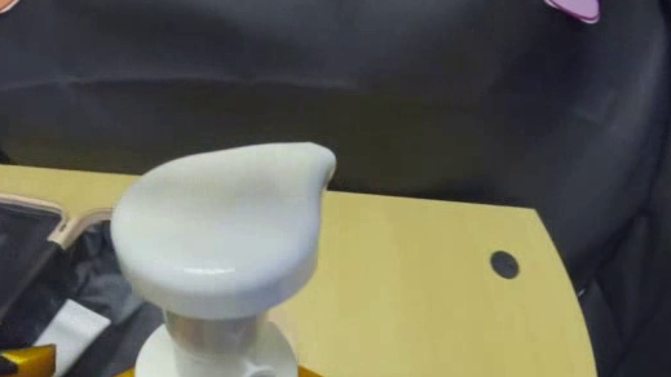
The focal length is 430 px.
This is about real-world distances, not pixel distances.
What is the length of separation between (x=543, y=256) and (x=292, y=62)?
498mm

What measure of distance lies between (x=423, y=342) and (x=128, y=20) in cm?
65.2

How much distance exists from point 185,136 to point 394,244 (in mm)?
400

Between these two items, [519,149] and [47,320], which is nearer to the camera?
[47,320]

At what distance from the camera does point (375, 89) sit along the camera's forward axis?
0.629m

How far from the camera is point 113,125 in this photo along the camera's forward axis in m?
0.679

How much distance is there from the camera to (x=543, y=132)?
0.661 meters

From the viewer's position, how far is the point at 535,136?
0.667m

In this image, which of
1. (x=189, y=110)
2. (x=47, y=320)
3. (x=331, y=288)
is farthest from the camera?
(x=189, y=110)

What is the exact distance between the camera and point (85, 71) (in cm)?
61.0

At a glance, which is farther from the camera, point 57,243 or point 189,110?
point 189,110

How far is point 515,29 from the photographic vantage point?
55.8 centimetres

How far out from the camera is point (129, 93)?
63.5 centimetres

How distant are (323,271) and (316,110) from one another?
0.932 ft

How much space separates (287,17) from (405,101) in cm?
22.1

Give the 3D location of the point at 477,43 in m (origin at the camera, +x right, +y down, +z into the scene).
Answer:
(0.222, -0.239, 0.574)

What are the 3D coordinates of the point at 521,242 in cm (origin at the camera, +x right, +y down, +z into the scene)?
(29.8, 8.4, 61.9)

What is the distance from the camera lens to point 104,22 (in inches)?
21.97

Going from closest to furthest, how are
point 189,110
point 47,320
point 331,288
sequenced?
point 47,320
point 331,288
point 189,110

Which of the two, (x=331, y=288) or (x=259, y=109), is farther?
(x=259, y=109)

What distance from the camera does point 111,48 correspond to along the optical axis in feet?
1.923

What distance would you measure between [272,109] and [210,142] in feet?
0.435

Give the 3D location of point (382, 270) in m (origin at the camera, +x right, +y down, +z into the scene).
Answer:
(0.064, 0.117, 0.544)
